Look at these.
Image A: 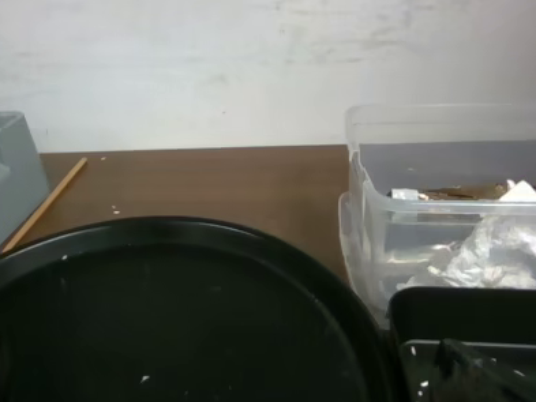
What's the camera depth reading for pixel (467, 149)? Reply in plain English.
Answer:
The depth is 46.0 cm.
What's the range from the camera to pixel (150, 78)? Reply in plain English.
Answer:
Depth: 58.3 cm.
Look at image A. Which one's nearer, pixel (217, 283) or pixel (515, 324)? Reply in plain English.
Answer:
It looks like pixel (515, 324) is nearer.
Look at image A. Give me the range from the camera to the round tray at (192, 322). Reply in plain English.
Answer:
Somewhere near 33.2 cm.
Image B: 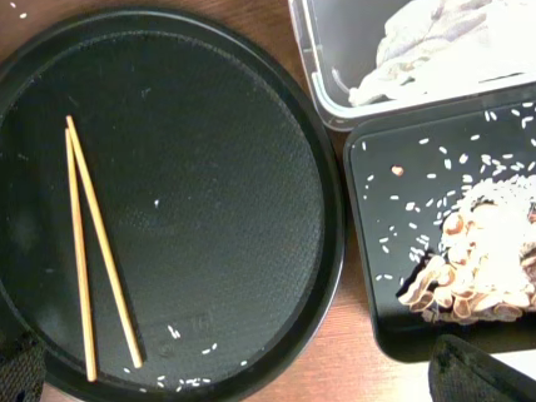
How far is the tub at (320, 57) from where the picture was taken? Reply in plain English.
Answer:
About 33.4 cm.
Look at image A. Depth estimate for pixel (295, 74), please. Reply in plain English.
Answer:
58.1 cm.
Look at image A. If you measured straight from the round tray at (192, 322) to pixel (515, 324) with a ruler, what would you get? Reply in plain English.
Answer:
That's roughly 21.9 cm.
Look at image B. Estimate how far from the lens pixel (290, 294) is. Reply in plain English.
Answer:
Close to 35.5 cm.
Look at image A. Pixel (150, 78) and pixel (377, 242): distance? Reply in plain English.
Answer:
Best guess: 41.3 cm.
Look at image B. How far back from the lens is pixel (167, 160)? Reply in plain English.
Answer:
35.4 cm or so.
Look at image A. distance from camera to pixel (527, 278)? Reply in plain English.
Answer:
Depth: 30.9 cm.
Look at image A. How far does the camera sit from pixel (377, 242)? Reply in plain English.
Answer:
Around 29.8 cm.
